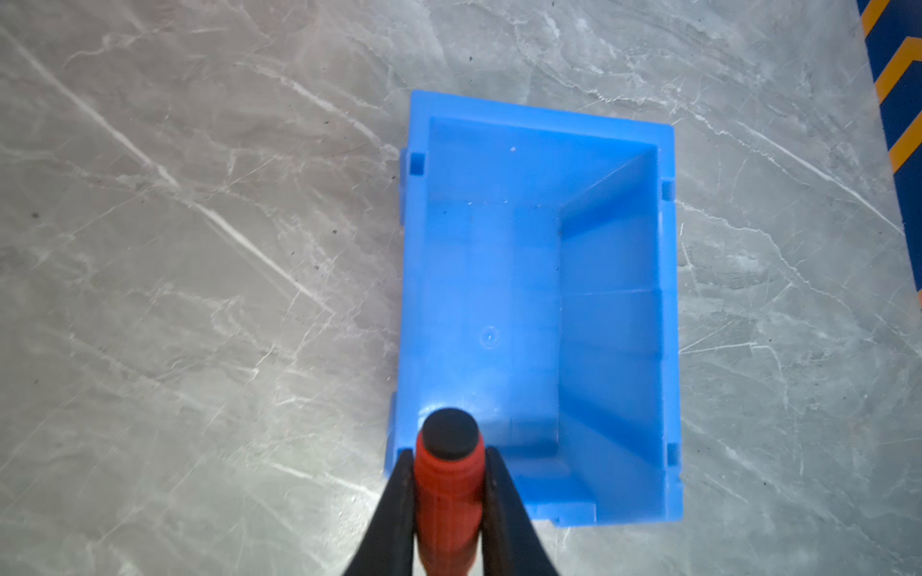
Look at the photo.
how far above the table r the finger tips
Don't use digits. eighteen centimetres
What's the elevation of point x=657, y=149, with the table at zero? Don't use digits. eleven centimetres
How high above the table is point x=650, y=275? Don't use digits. eleven centimetres
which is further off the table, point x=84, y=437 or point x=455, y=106 point x=455, y=106
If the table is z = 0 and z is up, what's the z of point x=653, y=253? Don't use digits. eleven centimetres
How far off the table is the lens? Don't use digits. twenty-seven centimetres
